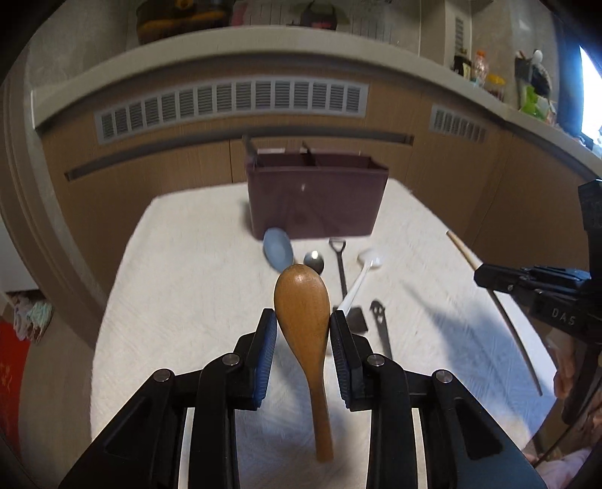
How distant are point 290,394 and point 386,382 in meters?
0.13

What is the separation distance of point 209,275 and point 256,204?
0.341 ft

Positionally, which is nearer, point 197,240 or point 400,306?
point 400,306

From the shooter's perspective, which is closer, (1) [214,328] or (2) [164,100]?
(1) [214,328]

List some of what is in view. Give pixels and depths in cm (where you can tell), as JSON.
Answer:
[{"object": "pale ledge", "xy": [225, 43]}, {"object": "wooden spoon", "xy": [303, 312], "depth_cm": 11.5}]

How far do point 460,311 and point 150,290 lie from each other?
38.0 cm

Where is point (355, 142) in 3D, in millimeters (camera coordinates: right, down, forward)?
(122, -254, 474)

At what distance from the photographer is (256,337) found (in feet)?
0.29

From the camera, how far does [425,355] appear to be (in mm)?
192

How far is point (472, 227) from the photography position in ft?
2.45

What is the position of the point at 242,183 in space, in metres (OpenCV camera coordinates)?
(-0.127, -0.153, 0.472)

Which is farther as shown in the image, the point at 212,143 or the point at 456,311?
the point at 212,143

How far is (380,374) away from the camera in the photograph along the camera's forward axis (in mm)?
64

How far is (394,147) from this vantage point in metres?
0.50

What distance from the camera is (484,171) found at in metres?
0.60

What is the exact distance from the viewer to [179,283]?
0.25 m

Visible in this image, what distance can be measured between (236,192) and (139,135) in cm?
25.2

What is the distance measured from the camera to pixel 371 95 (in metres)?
0.40
